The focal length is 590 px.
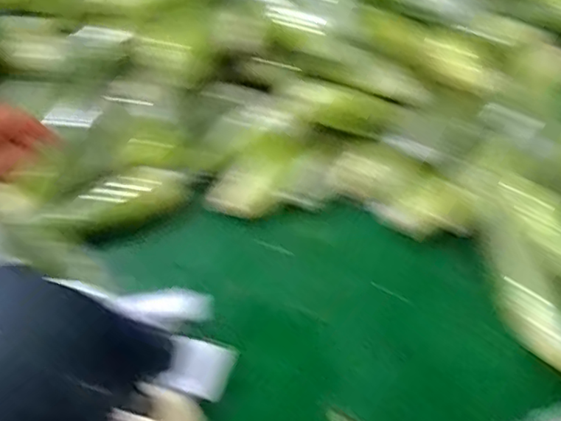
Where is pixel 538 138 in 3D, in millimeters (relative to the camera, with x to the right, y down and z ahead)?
(375, -105, 867)

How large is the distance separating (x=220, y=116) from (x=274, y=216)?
0.577 feet

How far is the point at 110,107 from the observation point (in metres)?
0.855

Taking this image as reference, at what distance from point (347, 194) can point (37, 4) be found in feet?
2.236

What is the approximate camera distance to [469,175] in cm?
88.0

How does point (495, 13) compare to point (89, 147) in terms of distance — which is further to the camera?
point (495, 13)

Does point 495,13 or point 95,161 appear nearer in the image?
point 95,161

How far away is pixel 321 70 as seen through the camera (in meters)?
0.908

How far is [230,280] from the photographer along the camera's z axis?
92.0cm

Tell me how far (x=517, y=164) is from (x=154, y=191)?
536mm

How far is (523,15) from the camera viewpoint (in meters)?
1.024

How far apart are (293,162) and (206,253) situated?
0.193 m

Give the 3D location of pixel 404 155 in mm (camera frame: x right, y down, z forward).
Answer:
(189, -85, 906)

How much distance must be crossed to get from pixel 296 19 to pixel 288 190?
0.259 meters

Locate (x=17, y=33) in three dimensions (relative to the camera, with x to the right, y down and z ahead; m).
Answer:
(-0.456, -0.306, 0.989)

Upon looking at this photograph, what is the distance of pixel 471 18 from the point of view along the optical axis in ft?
3.280

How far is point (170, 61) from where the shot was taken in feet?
3.007

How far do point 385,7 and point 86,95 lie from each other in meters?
0.480

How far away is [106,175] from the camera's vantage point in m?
0.864

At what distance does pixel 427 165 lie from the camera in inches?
35.28
